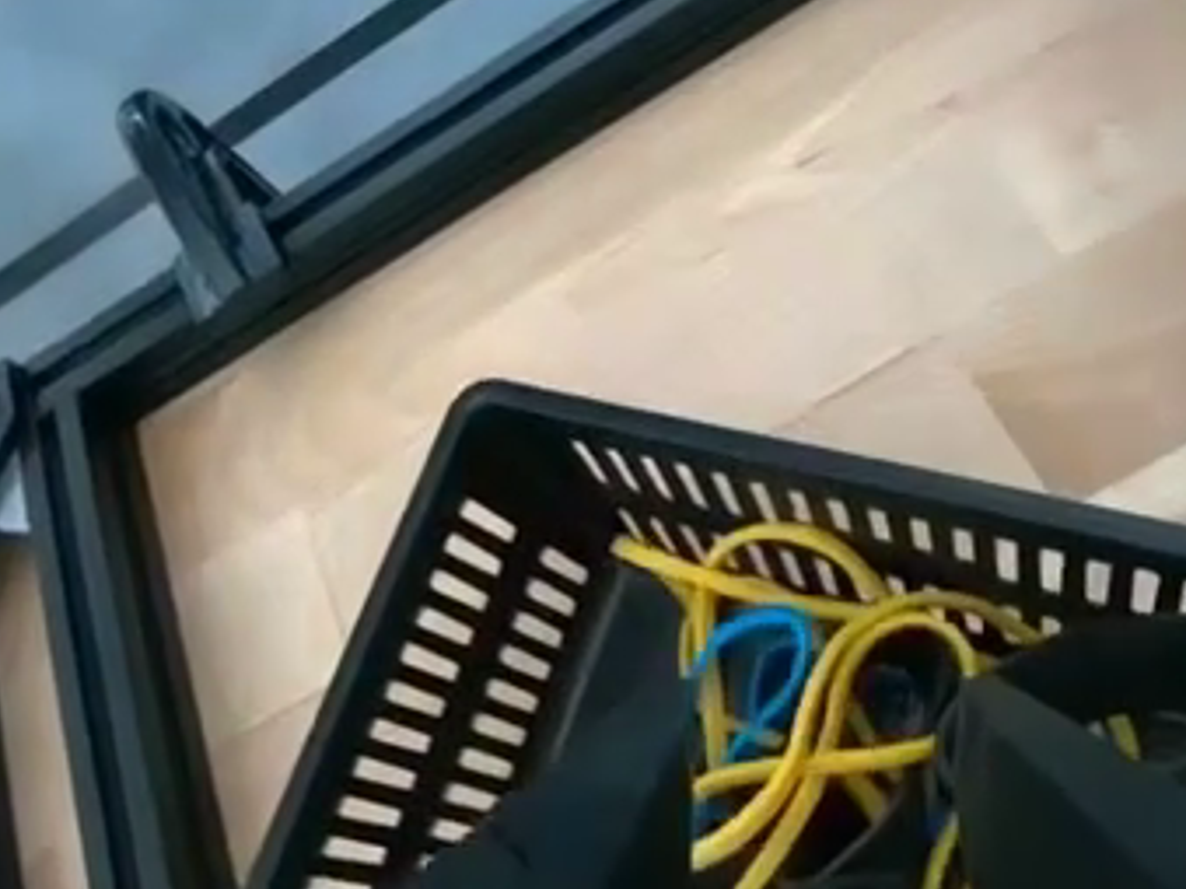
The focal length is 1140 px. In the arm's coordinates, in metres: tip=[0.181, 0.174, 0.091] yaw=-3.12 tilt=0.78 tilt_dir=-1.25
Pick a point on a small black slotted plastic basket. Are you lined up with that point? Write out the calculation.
Small black slotted plastic basket: at (561, 474)
Where the gripper would land if lowered vertically: (911, 829)
Error right in the picture ≈ -0.059 m
Error up in the picture ≈ 0.065 m
Picture right, in the arm's axes = (cos(yaw), sin(yaw)) = (cos(-3.12), sin(-3.12)) = (-1.000, -0.022)
Picture up, in the arm's axes = (-sin(yaw), cos(yaw)) = (0.022, -1.000)
Move = error right · picture right + error up · picture up = -0.059 · (-1.000, -0.022) + 0.065 · (0.022, -1.000) = (0.060, -0.064) m
Goal = tip + move = (0.181, 0.174) + (0.060, -0.064) = (0.241, 0.110) m
Length of the move = √(0.060² + (-0.064)²) = 0.088 m
Lined up (within 0.02 m)? 0.088 ≥ 0.02, so no
